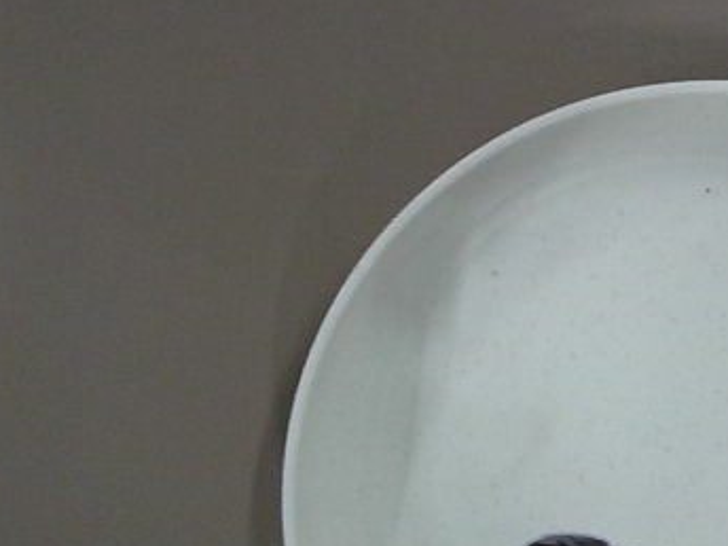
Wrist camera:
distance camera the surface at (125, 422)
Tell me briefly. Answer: The range from the camera to the surface at (125, 422) is 27.8 cm.
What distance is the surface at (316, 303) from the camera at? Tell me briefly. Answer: From where the picture was taken, the surface at (316, 303) is about 26.5 cm away.
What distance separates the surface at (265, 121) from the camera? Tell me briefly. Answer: The surface at (265, 121) appears at a camera distance of 26.2 cm.
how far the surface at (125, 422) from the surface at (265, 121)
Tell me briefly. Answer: The distance separating the surface at (125, 422) and the surface at (265, 121) is roughly 8.9 cm.
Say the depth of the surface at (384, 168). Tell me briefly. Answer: Measured from the camera, the surface at (384, 168) is 25.8 cm away.
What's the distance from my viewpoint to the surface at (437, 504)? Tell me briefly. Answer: The z-distance from the camera to the surface at (437, 504) is 26.0 cm.
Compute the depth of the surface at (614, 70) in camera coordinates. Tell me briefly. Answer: From the lens, the surface at (614, 70) is about 24.5 cm away.
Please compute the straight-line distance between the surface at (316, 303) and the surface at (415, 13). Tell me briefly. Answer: The Euclidean distance from the surface at (316, 303) to the surface at (415, 13) measures 8.1 cm.
